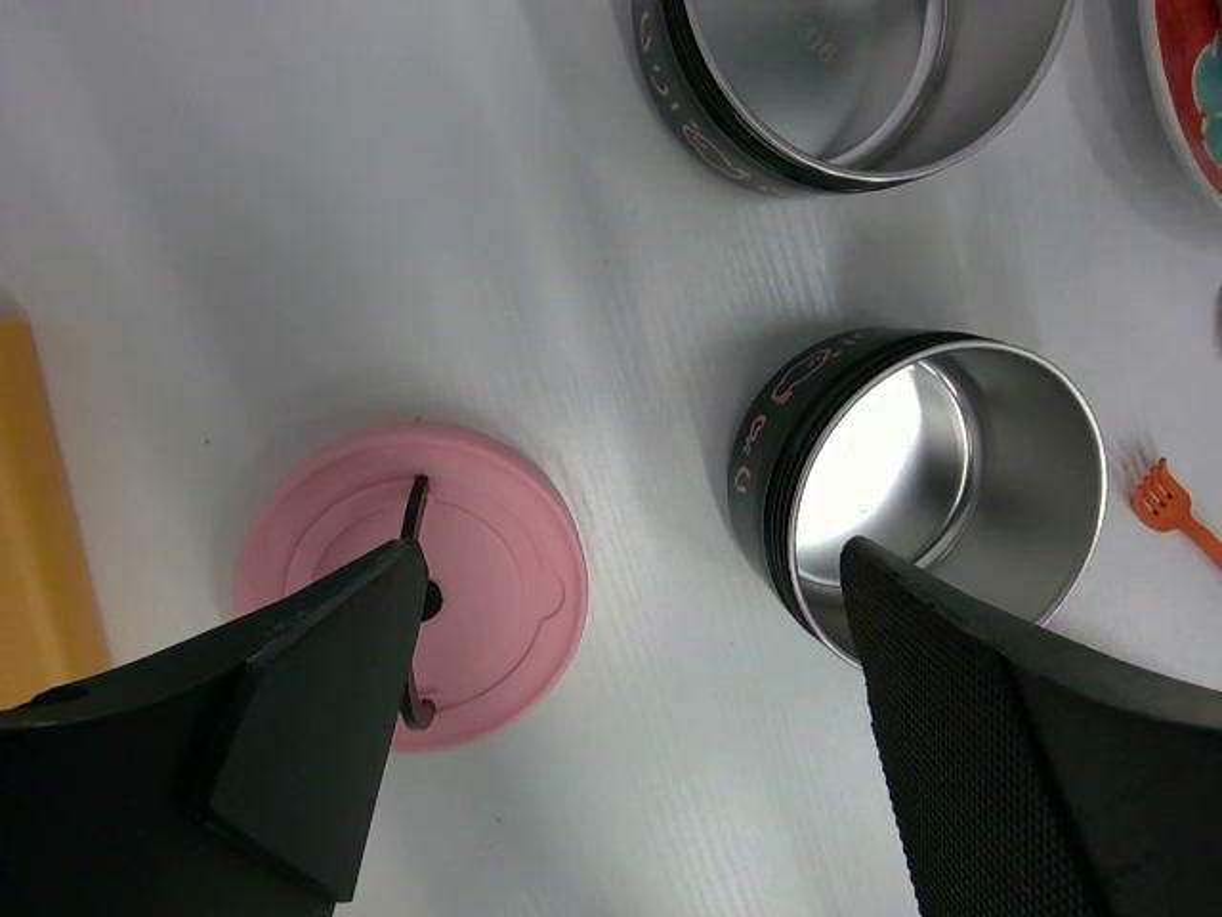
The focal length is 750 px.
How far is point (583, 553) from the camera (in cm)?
27.3
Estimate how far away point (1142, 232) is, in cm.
30.3
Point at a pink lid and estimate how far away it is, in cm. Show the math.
Location: (499, 533)
Opposite edges: (304, 468), (553, 685)
Apparent span = sqrt((553 - 304)^2 + (685 - 468)^2) = 330 px
Real span: about 11.9 cm
Distance from the camera = focal length * real span / apparent span = 750 * 11.9 / 330 = 27.0 cm
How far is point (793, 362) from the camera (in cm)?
27.6
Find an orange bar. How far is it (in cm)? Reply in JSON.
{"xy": [52, 644], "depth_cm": 23.8}
